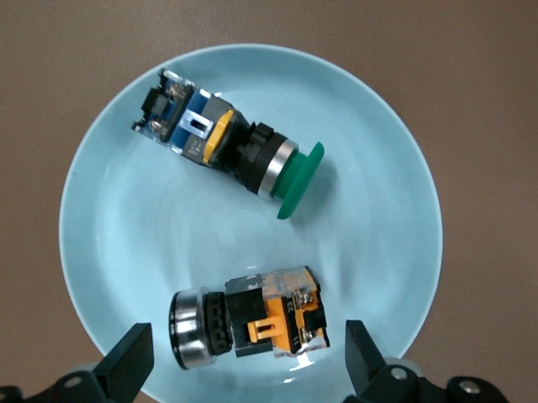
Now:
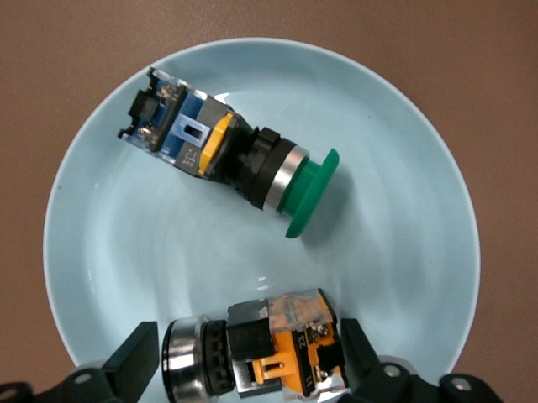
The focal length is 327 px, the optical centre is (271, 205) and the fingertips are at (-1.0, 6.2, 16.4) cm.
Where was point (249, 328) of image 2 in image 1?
[244, 296]
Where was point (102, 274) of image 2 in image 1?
[112, 252]
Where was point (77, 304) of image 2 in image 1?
[89, 278]
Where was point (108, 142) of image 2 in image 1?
[119, 133]
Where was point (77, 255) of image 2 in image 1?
[90, 235]
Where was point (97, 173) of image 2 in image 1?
[108, 161]
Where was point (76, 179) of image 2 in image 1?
[89, 166]
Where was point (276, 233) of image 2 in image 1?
[269, 215]
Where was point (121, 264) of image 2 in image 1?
[129, 242]
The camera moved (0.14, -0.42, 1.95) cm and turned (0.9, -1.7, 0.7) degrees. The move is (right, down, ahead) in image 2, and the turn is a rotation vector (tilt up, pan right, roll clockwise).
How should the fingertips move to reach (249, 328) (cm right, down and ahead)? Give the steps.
Match in image 1: (244, 296)
Lens distortion: small
Corrected for the turn = (244, 296) rotated by (-0.9, 1.7, -0.7) degrees = (255, 302)
Shift in y = 302 - 328 = -26 px
Pixels from centre = 302 - 205 = 97 px
Depth = (focal length * move down - pixels from centre * move ahead) / shift = (327 * (-0.42) - 97 * 1.95) / (-26) = (-137.34 - 189.15) / (-26) = -326.49 / (-26) = 12.6 cm
Right of the camera = (x - centre x) * depth / focal length = (249 - 271) * 12.6 / 327 = -0.8 cm
Down from the camera = (y - centre y) * depth / focal length = (328 - 205) * 12.6 / 327 = 4.7 cm
Offset = (right, down, depth) - fingertips = (-0.8, 4.7, 12.6) - (-1.0, 6.2, 16.4) = (0.2, -1.5, -3.8) cm
Between the fingers? maybe
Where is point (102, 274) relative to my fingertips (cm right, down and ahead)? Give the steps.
Match in image 1: (112, 252)
Lens distortion: small
Corrected for the turn = (112, 252) rotated by (-0.9, 1.7, -0.7) degrees = (124, 258)
Shift in x = 124 - 102 = 22 px
Pixels from centre = 124 - 271 = -147 px
Depth = (focal length * move right - pixels from centre * move ahead) / shift = (327 * 0.14 - (-147) * 1.95) / 22 = (45.78 - (-286.65)) / 22 = 332.43 / 22 = 15.1 cm
Right of the camera = (x - centre x) * depth / focal length = (102 - 271) * 15.1 / 327 = -7.8 cm
Down from the camera = (y - centre y) * depth / focal length = (274 - 205) * 15.1 / 327 = 3.2 cm
Offset = (right, down, depth) - fingertips = (-7.8, 3.2, 15.1) - (-1.0, 6.2, 16.4) = (-6.8, -3.0, -1.3) cm
Between the fingers? no
